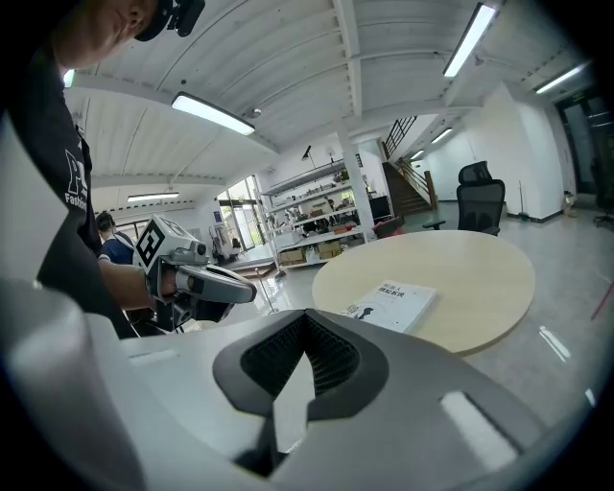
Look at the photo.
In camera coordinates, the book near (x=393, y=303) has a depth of 0.36 m.
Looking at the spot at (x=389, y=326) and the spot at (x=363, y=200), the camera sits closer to the spot at (x=389, y=326).
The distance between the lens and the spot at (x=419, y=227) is 3.07 m.
